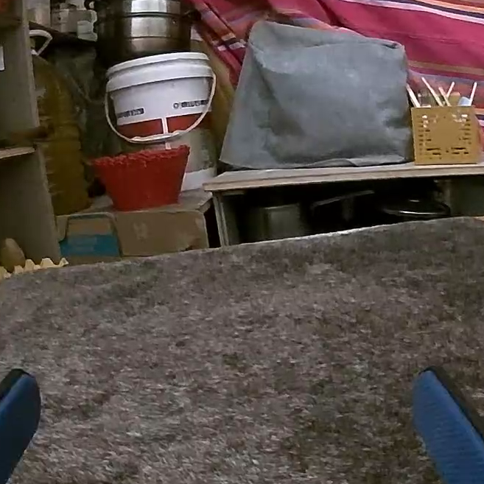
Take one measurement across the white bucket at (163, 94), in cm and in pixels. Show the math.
True size ≈ 30.8 cm
Edges: (105, 105), (214, 91)
Size in pixels = √((214 - 105)² + (105 - 91)²) = 110 px
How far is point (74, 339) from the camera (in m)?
0.427
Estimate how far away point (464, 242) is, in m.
0.540
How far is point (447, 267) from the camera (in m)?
0.475
